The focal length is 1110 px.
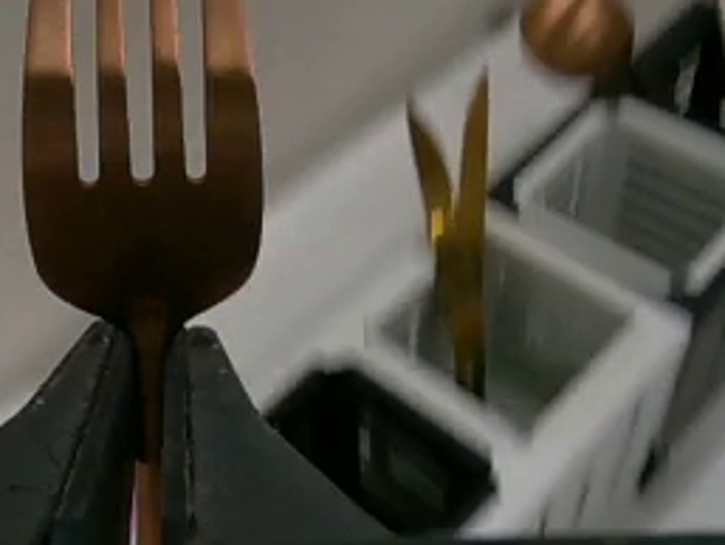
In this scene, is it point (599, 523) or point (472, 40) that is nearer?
point (599, 523)

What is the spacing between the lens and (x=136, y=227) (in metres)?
0.131

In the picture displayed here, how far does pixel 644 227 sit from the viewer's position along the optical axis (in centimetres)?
55.4

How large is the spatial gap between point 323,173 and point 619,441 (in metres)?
0.292

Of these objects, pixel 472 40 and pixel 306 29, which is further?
pixel 472 40

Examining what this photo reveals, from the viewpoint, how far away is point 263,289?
24.50 inches

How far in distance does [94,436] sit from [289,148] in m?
0.578

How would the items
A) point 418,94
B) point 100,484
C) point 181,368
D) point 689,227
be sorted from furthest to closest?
point 418,94 > point 689,227 > point 181,368 > point 100,484

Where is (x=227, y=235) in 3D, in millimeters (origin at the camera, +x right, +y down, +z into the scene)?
(-16, -4, 133)

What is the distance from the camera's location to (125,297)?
13.3 cm

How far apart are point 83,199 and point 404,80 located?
0.626 meters

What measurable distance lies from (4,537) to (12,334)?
19.87 inches

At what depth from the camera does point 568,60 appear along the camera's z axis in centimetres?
50.6

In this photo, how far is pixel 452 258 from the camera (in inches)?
18.11

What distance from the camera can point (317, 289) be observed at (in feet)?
2.043

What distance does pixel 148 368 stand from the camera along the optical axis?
5.28 inches

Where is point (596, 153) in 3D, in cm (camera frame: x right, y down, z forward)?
(10.6, -5.5, 52.9)

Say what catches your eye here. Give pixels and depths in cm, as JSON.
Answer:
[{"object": "copper fork", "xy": [145, 241], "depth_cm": 13.2}, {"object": "containers", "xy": [565, 405], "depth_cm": 41.9}]
